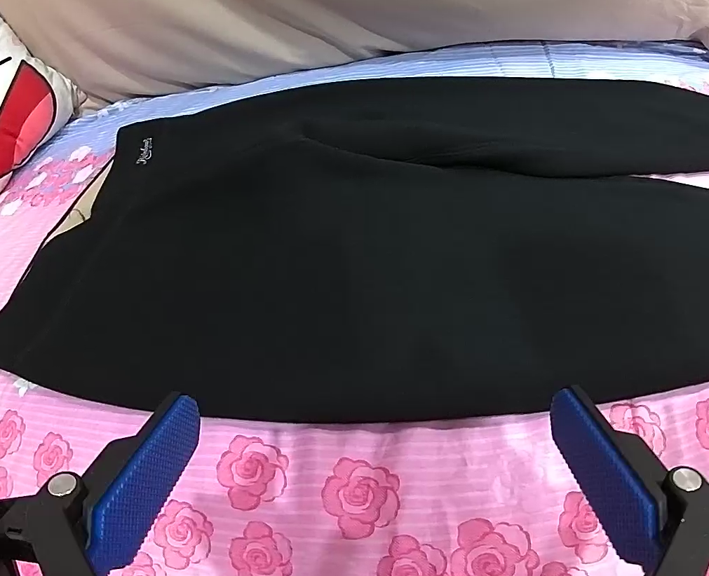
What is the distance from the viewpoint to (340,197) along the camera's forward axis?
314 millimetres

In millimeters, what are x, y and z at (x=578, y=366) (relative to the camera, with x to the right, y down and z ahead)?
(121, 44, 210)

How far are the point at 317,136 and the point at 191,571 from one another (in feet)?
1.047

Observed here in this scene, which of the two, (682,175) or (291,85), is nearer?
(682,175)

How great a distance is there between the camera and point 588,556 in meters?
0.149

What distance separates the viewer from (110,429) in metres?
0.230

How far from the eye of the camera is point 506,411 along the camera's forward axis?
20.3 centimetres

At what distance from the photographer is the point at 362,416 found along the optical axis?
21.4cm

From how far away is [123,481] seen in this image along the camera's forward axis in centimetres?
7.3

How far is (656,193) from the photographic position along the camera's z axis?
0.913 feet

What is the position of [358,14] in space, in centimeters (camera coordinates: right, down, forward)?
(0.2, -32.6, 44.3)

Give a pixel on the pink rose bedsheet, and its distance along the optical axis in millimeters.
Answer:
(361, 511), 185 millimeters

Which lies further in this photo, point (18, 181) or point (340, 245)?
point (18, 181)

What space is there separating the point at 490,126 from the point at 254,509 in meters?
0.344

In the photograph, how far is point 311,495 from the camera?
19.3cm

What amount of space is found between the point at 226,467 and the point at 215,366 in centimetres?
6.3

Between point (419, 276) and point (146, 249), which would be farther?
point (146, 249)

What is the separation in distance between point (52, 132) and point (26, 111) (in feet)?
0.269
